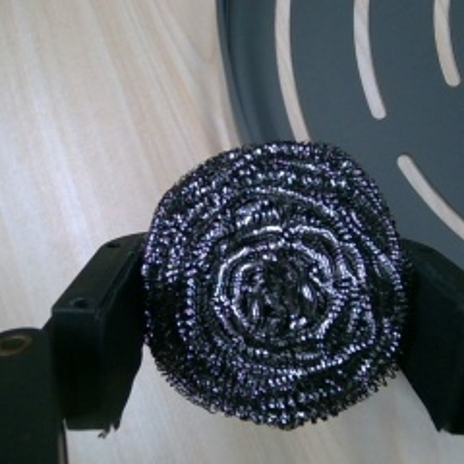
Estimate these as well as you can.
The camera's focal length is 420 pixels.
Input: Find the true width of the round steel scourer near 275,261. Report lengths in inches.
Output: About 1.8in.
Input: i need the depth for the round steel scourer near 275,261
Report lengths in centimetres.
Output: 6.9cm.
